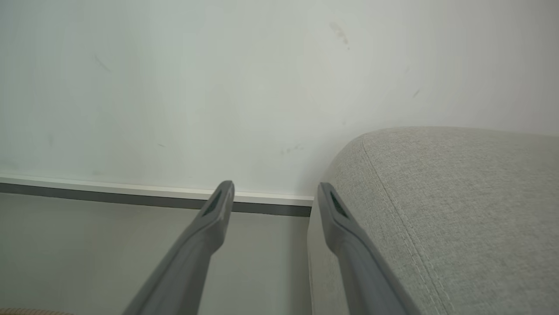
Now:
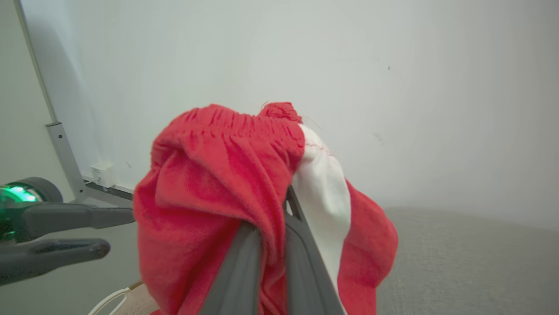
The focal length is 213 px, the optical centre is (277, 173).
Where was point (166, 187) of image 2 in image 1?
moved
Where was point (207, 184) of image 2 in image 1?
moved
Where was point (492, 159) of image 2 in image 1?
[483, 55]
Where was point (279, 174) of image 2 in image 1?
moved
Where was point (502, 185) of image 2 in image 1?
[490, 92]
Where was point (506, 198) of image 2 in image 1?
[490, 110]
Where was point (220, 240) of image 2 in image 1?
moved
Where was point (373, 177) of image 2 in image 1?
[331, 97]
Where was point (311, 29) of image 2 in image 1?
out of view
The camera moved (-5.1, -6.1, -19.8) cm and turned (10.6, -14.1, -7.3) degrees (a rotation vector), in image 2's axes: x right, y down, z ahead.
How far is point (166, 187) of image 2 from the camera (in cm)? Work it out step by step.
Same point in image 1: it moved, so can't triangulate
Depth by eye ≈ 8.2 cm
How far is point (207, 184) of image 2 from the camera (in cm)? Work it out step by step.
Same point in image 1: it moved, so can't triangulate
Depth by eye ≈ 8.0 cm
